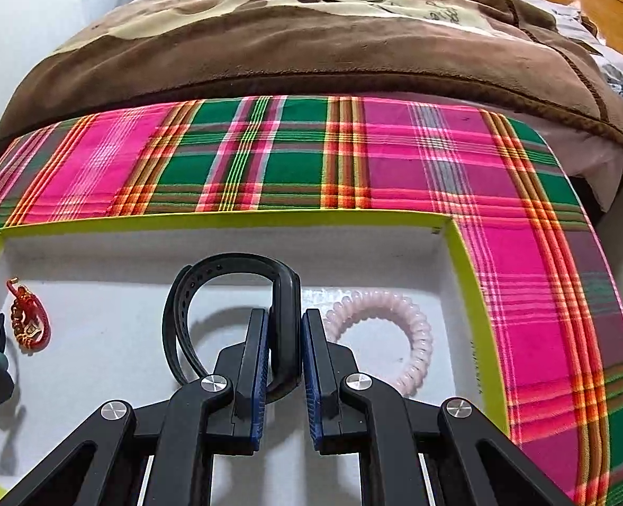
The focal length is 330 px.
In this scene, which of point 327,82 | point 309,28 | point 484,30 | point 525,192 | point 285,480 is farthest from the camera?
point 484,30

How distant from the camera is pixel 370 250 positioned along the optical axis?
15.4 cm

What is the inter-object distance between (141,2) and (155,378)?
1153mm

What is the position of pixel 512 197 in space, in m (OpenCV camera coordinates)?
(0.141, -0.037, 0.194)

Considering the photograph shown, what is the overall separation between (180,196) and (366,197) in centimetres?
11.9

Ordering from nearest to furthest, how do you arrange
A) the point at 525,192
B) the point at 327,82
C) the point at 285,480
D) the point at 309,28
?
the point at 285,480 < the point at 525,192 < the point at 327,82 < the point at 309,28

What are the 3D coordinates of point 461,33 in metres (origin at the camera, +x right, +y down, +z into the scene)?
(0.366, -0.501, 0.571)

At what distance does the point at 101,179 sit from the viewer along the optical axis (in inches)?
8.38

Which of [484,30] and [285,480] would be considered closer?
[285,480]

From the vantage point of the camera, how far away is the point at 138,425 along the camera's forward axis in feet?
0.212

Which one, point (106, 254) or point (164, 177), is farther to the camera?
point (164, 177)

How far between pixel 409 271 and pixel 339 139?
118mm

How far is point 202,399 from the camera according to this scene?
0.072 m

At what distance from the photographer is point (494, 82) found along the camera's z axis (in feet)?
1.542

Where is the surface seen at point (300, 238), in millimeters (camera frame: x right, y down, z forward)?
(-5, -7, 152)

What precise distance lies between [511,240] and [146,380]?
0.705 ft

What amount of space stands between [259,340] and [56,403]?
0.124m

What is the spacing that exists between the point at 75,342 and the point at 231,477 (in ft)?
0.353

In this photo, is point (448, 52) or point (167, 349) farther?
point (448, 52)

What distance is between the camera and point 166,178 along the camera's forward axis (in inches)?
8.19

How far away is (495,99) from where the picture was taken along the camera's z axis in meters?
0.476

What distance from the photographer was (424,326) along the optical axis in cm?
13.8

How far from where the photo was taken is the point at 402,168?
21.0cm
